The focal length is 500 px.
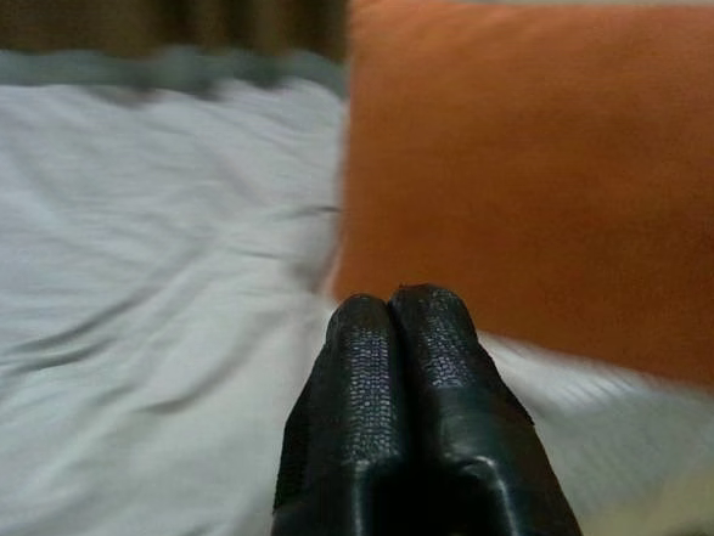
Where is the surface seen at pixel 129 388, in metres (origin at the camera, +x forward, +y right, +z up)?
(0.388, -0.181, -0.096)

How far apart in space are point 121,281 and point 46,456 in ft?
0.605

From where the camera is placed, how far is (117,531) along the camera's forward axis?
31.9 centimetres

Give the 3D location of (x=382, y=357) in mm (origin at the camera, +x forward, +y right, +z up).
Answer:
(68, 4, -12)

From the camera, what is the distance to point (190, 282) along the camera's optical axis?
525 millimetres

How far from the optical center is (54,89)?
96.1cm

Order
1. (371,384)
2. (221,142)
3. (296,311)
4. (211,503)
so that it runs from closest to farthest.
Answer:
(371,384), (211,503), (296,311), (221,142)

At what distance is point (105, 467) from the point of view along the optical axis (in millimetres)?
340

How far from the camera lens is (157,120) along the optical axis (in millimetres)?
870

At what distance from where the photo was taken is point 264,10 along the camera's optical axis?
1.054 m

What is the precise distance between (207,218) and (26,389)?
0.289 metres

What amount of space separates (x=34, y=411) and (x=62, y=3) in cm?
83.4

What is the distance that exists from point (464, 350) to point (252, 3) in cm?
115.6

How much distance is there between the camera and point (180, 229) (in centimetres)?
57.0

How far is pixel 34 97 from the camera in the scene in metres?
0.930

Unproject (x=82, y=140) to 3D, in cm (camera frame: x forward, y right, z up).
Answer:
(81.4, -45.9, 21.3)

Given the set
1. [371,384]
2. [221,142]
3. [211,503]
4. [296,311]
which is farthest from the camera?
[221,142]

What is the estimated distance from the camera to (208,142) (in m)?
0.819

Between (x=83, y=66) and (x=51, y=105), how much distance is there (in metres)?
0.115

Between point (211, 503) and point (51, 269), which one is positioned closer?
point (211, 503)

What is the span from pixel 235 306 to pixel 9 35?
2.537 feet

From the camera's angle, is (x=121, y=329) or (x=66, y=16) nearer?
(x=121, y=329)

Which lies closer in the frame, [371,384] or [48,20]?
[371,384]
